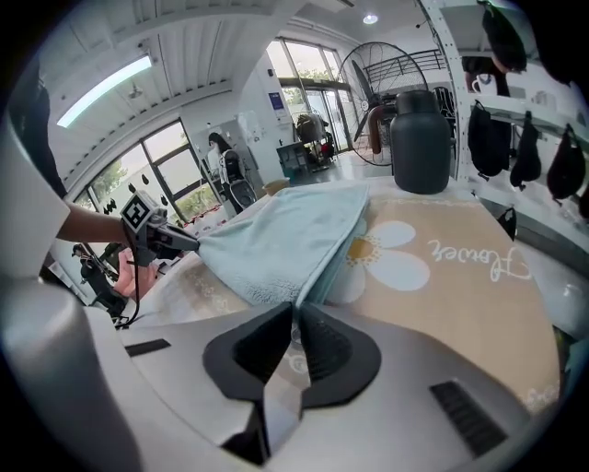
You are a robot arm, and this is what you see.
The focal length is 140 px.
Input: Need depth of the spot at pixel column 222, row 200 from the camera.
Output: It's 2.46 meters away.
Input: Need depth of the spot at pixel column 245, row 151 from the camera.
Output: It's 2.37 meters away.
Input: Need depth of the spot at pixel column 336, row 152 from the camera.
Output: It's 4.07 meters away.
Input: Need depth of the spot at pixel column 316, row 120 from the camera.
Output: It's 2.97 meters away.
